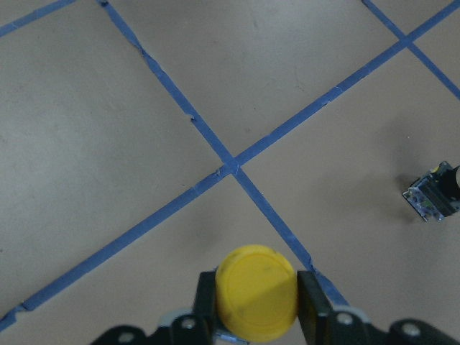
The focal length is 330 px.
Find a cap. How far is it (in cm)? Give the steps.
Location: (257, 298)
Edges: (215, 293), (297, 293)
Size in pixels = 297 - 215 = 82 px
True size ~ 3.6 cm
Distance from the camera = focal length * true size / size in pixels = 330 * 3.6 / 82 = 14.5 cm
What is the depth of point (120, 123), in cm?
30.2
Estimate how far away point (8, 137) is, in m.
0.290
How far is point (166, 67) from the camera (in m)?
0.324
